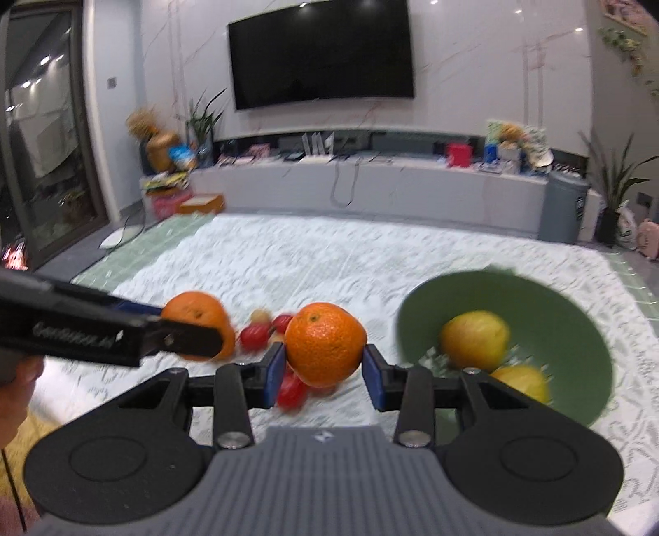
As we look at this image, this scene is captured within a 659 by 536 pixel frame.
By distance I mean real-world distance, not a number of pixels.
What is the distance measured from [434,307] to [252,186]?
6.280 feet

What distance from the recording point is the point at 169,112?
2141 millimetres

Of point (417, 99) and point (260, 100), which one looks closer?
point (417, 99)

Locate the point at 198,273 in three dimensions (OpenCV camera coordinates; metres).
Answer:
(-0.214, -0.007, 0.498)

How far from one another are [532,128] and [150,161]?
2840mm

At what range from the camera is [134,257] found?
583 mm

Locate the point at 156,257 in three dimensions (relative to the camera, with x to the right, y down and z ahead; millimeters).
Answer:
(-346, -41, 569)

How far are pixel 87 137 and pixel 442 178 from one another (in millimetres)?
2875

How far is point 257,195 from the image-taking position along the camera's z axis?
2013 mm

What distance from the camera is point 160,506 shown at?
0.111ft

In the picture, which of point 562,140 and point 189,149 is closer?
point 562,140

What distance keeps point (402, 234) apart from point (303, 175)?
1.40m

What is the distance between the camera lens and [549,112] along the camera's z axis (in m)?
1.31

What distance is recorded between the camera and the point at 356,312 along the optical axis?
0.38m

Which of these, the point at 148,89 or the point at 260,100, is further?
the point at 148,89

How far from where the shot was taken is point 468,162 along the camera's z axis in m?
1.58

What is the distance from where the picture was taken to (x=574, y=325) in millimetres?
219

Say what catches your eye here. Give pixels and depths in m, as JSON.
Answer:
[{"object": "green bowl", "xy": [577, 313], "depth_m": 0.219}]
